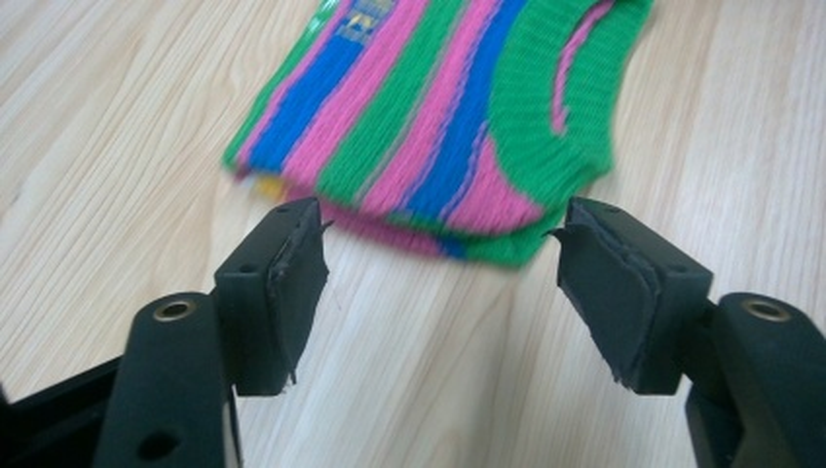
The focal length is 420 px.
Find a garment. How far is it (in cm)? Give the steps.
Pixel: (443, 117)
Opposite edges: (236, 133), (610, 133)
Span in the image = 610 - 236 = 374 px
Actual span ≈ 15.1 cm
Depth = focal length * actual span / span in the image = 420 * 15.1 / 374 = 17.0 cm
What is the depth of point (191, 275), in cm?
16.6
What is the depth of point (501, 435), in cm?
12.4
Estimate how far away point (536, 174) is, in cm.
14.5
